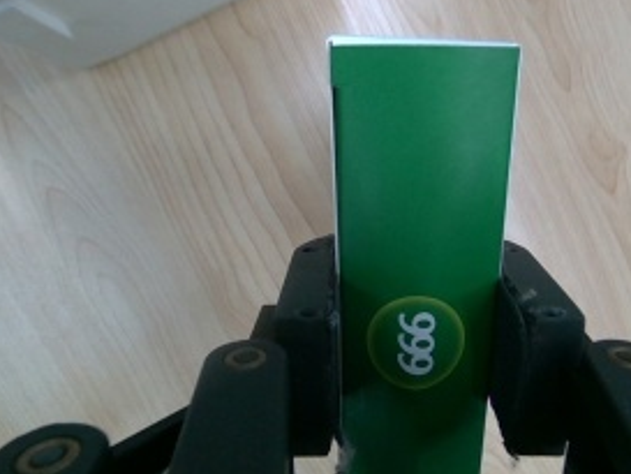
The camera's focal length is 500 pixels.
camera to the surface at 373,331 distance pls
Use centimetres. roughly 8.9 cm
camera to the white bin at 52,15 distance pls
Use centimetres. roughly 18.3 cm
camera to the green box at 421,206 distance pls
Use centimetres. roughly 8.3 cm
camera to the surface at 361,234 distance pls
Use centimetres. roughly 8.5 cm
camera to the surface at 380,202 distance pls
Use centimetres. roughly 8.3 cm
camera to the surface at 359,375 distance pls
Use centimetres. roughly 9.1 cm
